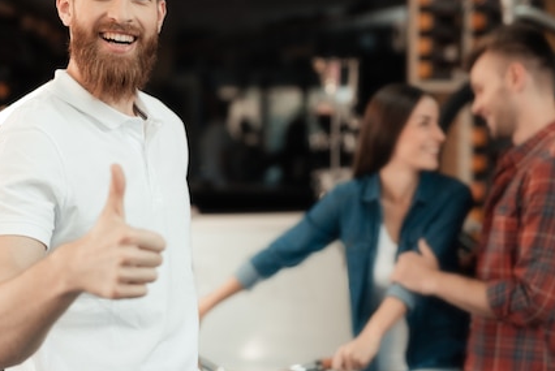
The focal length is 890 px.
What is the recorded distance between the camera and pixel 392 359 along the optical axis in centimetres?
227

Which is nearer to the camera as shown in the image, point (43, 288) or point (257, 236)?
point (43, 288)

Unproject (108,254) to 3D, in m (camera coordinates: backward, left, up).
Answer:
(-0.78, 0.15, -0.06)

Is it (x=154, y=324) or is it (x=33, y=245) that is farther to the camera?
(x=154, y=324)

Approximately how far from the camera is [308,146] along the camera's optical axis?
18.1 feet

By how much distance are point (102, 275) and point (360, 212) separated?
151 cm

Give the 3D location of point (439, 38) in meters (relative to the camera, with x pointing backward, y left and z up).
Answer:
(-4.98, -0.90, 0.82)

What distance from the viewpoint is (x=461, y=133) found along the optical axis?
209 inches

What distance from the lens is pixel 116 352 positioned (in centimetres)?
105

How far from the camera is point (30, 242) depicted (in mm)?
913

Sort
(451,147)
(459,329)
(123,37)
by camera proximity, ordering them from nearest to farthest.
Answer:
1. (123,37)
2. (459,329)
3. (451,147)

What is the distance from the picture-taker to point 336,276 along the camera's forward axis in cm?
321

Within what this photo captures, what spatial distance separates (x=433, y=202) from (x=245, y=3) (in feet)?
11.8

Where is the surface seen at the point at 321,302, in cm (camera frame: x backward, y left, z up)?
(-319, -15, -42)

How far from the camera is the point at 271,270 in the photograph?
2.18 m

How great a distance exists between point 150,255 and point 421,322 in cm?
150

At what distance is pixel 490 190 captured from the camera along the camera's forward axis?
83.8 inches

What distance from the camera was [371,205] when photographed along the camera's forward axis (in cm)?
226

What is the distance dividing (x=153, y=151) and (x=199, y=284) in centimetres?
198

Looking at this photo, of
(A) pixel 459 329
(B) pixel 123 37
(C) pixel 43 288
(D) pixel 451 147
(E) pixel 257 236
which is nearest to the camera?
(C) pixel 43 288

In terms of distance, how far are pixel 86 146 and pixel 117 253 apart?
11.0 inches

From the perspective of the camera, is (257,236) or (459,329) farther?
(257,236)

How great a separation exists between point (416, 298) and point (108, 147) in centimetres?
117
